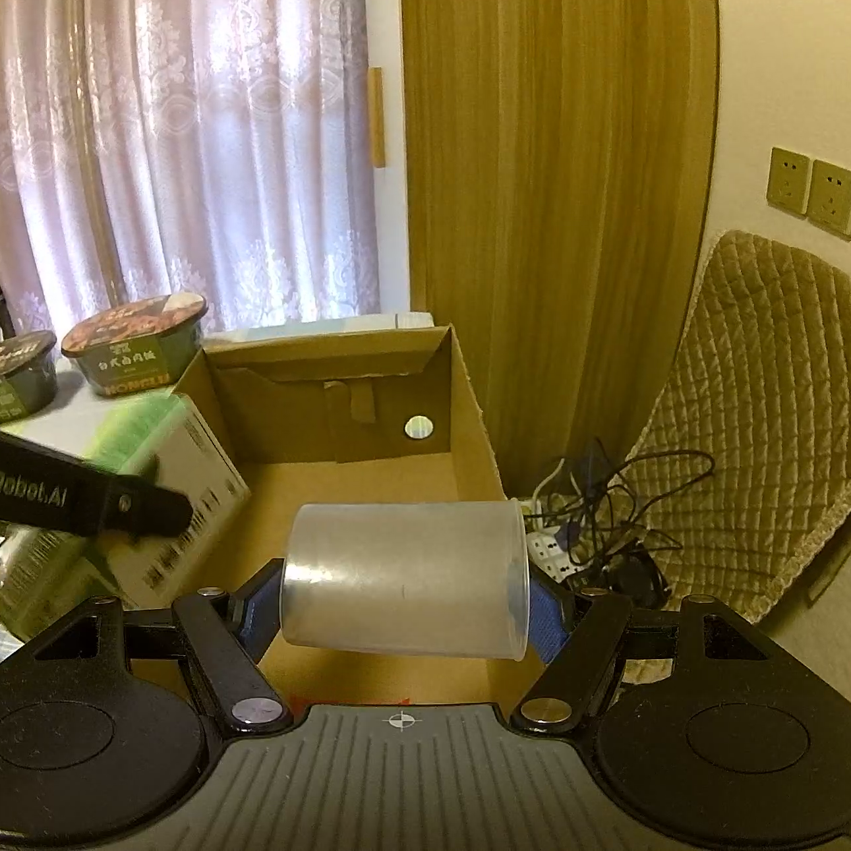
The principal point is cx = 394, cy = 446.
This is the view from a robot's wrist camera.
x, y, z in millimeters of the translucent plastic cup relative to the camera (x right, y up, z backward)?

(-4, -32, -123)

